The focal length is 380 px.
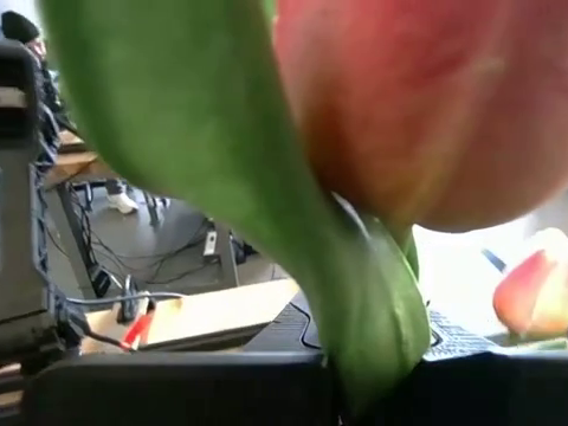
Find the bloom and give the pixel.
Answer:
(443,130)

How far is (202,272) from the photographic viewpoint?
1.99 metres

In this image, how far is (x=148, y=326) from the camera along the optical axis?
23.23 inches

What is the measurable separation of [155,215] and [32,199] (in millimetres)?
2217

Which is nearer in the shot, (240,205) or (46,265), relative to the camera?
(240,205)

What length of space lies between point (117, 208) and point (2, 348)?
255.7cm

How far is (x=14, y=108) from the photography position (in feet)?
0.85

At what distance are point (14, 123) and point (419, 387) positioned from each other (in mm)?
295

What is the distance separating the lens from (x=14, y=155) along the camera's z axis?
52.0 cm

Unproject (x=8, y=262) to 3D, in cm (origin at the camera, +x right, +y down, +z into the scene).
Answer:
(-30.3, 5.4, 45.0)

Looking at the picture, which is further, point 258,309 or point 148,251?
point 148,251

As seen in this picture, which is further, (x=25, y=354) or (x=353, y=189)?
(x=25, y=354)

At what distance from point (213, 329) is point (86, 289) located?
1220 mm

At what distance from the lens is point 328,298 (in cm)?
6.1

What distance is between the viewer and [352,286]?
2.36 inches

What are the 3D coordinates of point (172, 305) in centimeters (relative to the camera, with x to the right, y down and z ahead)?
(-17.8, 14.9, 63.6)

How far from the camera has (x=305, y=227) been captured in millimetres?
59

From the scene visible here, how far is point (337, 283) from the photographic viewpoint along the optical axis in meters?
0.06
